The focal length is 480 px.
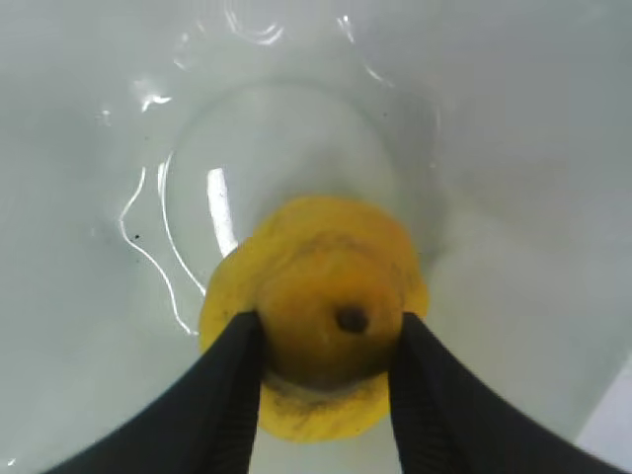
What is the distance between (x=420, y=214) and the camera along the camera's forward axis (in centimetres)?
18.1

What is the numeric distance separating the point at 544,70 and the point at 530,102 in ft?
0.034

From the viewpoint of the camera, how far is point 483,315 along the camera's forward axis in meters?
0.183

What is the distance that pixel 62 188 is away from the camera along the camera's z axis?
164mm

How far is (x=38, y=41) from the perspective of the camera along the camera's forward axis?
14.7cm

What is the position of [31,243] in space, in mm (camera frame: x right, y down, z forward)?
(-92, 7, 157)

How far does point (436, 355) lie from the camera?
0.095 meters

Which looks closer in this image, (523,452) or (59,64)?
(523,452)

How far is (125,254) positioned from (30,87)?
2.51 inches

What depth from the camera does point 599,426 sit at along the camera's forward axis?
0.188 m

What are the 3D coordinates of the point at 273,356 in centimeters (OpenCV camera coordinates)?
(-0.9, 2.9, 10.4)

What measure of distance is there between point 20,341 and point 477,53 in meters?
0.196

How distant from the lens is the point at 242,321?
113 millimetres

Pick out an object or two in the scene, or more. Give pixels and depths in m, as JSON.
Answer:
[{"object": "yellow pear", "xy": [321, 297], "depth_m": 0.100}, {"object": "pale green wavy plate", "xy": [297, 129], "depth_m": 0.181}]

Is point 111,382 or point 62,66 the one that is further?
point 111,382

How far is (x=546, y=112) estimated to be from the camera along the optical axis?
0.163m

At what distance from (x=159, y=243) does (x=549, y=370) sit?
156mm

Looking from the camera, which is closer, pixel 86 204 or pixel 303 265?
pixel 303 265
